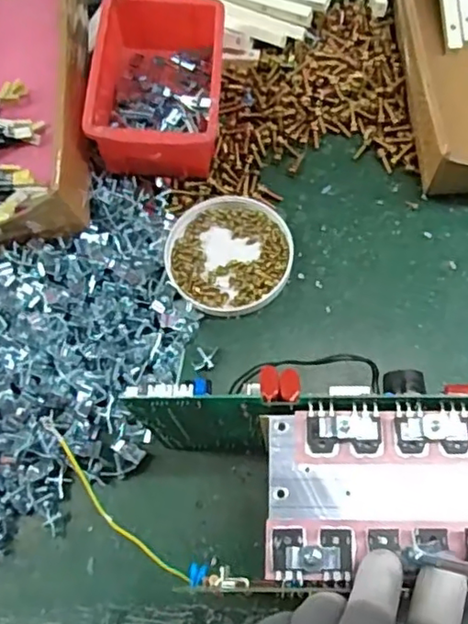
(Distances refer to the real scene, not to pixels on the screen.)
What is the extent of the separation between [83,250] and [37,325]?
0.067 meters

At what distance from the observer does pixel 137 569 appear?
1.312 feet

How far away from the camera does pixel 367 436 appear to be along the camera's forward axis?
1.001 ft

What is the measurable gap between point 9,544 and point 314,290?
29.2 cm

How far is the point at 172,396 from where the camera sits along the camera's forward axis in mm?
321

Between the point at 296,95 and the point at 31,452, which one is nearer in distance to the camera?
the point at 31,452

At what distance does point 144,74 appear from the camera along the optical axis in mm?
540

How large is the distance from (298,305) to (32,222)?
0.210m

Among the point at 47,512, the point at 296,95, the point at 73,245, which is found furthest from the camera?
the point at 296,95

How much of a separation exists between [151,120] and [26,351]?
21.8cm

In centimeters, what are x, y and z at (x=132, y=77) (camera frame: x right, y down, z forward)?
(-8.6, -19.9, 53.6)

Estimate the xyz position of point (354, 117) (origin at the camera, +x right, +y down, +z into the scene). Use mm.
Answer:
(104, -165, 521)

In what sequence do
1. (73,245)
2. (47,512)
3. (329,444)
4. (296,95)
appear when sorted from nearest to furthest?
(329,444) → (47,512) → (73,245) → (296,95)

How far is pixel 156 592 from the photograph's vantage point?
0.392m

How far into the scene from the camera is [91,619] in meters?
0.392

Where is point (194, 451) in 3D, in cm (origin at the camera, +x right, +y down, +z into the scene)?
(-2.9, 10.3, 43.2)

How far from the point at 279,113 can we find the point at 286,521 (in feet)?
1.185

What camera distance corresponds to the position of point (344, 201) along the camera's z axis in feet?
1.639

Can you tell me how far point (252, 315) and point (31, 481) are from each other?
0.663 feet

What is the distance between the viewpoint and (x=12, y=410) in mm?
424

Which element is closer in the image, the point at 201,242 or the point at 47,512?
the point at 47,512

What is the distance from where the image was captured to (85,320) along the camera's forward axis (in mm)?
455
